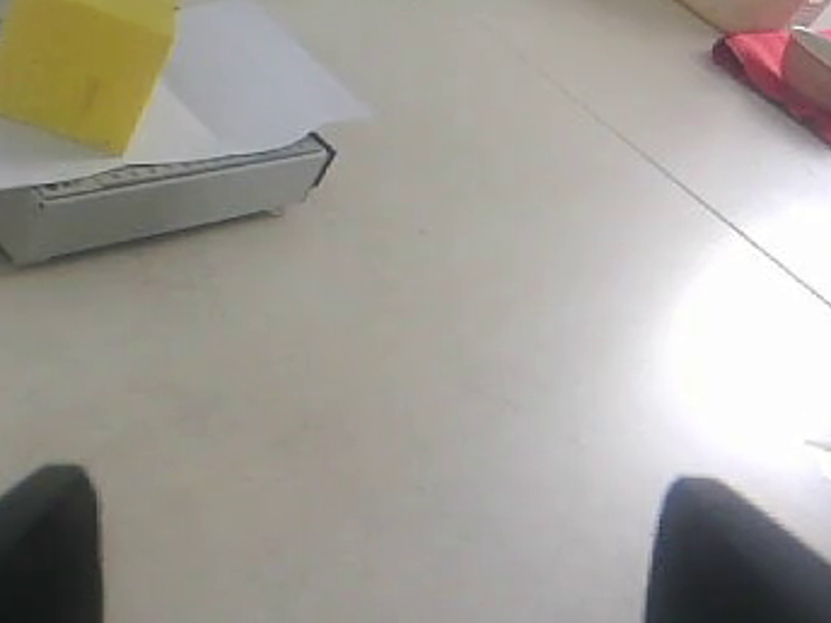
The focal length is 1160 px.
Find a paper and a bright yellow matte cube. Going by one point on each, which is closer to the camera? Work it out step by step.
Paper: at (240, 90), depth ≈ 57.1 cm
Bright yellow matte cube: at (90, 25), depth ≈ 45.0 cm
Depths: 45.0 < 57.1
Closer: bright yellow matte cube
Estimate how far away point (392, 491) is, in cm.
46.5
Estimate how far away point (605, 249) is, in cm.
73.2
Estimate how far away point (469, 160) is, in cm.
74.3
